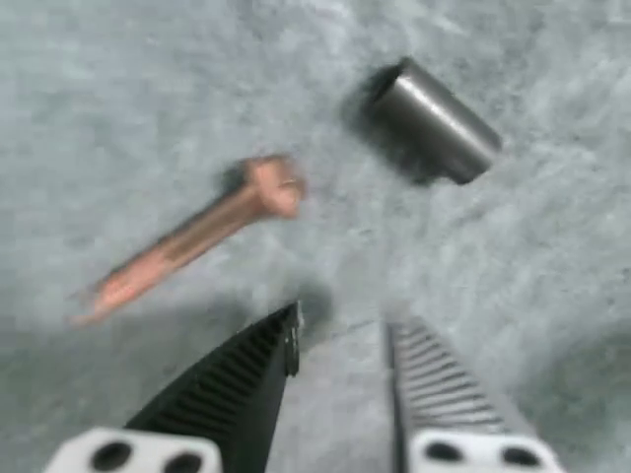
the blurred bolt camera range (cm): 12.8
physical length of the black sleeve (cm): 3.9
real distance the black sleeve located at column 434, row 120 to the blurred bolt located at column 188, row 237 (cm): 7.5
